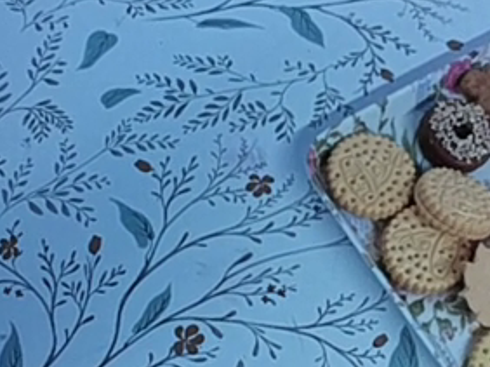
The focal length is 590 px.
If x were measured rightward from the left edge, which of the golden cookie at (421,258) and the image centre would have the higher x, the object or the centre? the object
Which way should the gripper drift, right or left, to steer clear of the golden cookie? left
